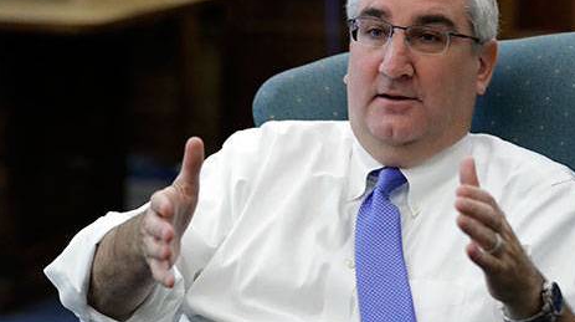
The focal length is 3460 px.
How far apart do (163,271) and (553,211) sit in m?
0.67

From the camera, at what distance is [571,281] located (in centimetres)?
407

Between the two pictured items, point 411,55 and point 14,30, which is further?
point 14,30

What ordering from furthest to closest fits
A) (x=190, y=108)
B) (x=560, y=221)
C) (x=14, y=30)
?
(x=190, y=108), (x=14, y=30), (x=560, y=221)

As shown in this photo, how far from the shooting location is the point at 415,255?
4355mm

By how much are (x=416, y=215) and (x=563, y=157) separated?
0.38m

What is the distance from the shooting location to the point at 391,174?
4.50 m

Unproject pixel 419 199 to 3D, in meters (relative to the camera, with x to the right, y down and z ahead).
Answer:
(0.17, 0.05, 4.48)

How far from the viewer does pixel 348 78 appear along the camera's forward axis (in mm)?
4591

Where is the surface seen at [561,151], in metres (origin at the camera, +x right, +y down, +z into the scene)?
(0.38, -0.01, 4.74)

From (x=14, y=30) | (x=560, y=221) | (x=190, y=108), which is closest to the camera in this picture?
(x=560, y=221)

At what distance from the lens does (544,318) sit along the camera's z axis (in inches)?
144

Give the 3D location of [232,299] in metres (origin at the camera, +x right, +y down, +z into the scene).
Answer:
(-0.07, 0.18, 4.40)

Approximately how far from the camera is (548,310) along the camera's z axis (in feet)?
12.0

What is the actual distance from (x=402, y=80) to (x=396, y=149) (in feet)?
0.37

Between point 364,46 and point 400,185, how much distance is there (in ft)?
0.61

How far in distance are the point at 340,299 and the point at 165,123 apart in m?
8.66

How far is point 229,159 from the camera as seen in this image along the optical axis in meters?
4.61

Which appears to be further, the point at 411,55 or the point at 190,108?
the point at 190,108

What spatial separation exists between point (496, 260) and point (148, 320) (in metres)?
0.85

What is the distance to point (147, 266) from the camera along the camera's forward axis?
13.4ft

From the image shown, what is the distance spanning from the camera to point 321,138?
4.70 meters
